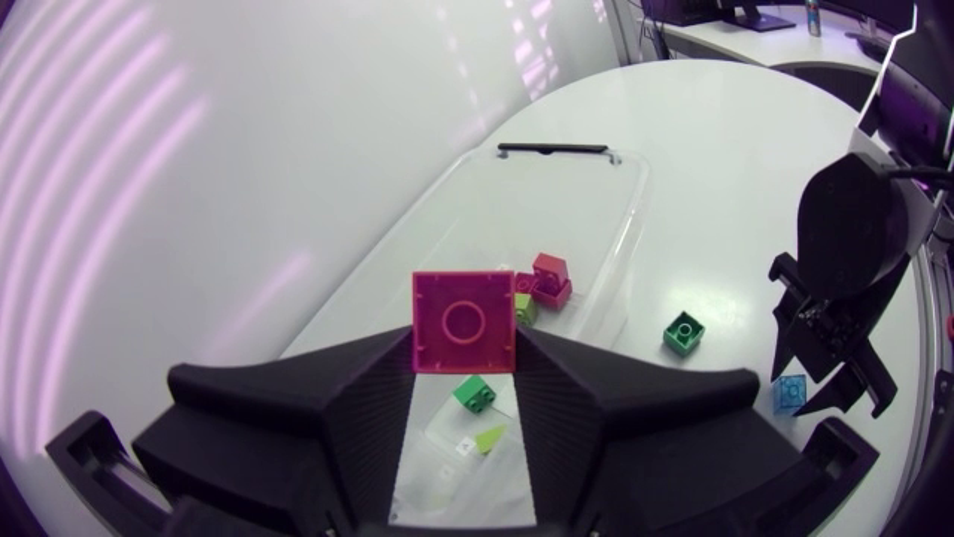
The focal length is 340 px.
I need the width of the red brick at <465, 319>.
3.2 cm.
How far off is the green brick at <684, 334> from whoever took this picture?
26.8 cm.
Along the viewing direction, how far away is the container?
25.5 cm.
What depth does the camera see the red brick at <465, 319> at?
10.2 cm.
